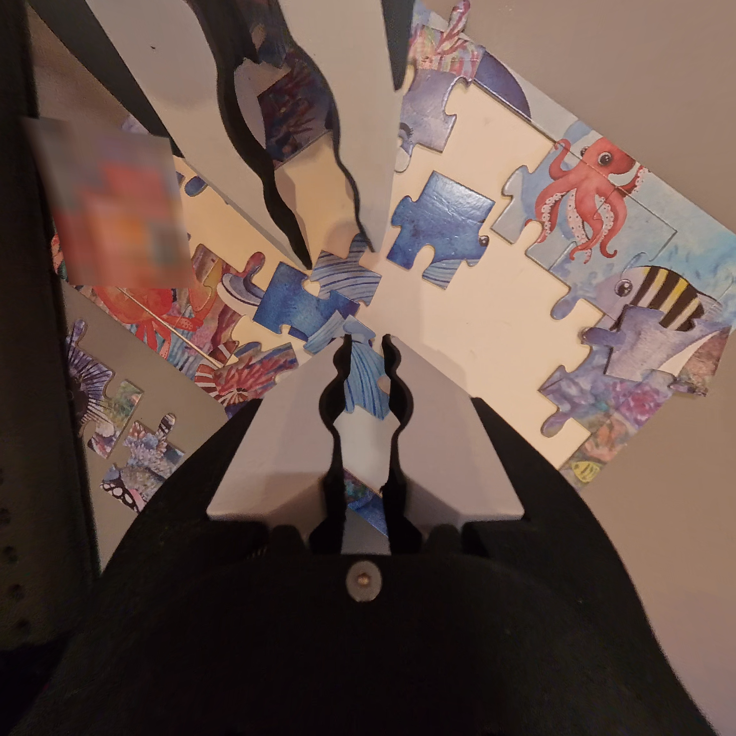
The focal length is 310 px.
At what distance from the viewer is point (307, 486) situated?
0.068m

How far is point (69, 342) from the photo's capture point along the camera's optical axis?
180mm

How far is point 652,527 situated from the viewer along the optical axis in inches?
6.14

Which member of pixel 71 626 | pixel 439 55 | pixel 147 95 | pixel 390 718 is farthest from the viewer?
pixel 71 626

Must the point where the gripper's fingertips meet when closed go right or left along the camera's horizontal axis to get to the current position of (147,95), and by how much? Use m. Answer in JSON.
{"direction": "left", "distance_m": 0.066}

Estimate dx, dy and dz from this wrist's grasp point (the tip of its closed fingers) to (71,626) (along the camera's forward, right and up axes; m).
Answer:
(0.027, -0.173, -0.165)

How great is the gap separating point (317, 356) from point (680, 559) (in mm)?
207

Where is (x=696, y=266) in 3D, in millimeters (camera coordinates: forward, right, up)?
(144, 154, 47)

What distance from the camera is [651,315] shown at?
0.486ft

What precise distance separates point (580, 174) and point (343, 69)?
122mm

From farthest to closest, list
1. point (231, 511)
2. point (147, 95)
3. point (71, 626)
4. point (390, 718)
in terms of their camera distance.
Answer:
point (71, 626) > point (147, 95) > point (231, 511) > point (390, 718)

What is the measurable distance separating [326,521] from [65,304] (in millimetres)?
195

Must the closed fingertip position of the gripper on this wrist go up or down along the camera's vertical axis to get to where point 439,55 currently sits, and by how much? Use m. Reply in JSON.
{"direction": "up", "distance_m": 0.135}

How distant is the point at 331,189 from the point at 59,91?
0.160m

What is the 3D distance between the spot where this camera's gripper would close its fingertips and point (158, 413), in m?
0.131

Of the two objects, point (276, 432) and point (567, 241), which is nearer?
point (276, 432)

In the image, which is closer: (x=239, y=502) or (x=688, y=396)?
(x=239, y=502)

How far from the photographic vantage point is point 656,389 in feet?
0.494

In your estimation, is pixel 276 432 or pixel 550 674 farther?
pixel 276 432

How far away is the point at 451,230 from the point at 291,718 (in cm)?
16.9

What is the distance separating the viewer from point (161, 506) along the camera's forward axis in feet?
0.210

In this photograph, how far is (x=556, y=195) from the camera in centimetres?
14.8

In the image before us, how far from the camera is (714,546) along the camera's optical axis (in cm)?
15.4

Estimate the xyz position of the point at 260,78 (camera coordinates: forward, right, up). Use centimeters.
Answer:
(15.7, -5.5, 14.7)

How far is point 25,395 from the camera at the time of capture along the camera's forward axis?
0.167m

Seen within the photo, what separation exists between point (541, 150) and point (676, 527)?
197mm

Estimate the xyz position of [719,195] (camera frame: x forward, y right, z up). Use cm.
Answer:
(14.1, 16.0, 7.9)
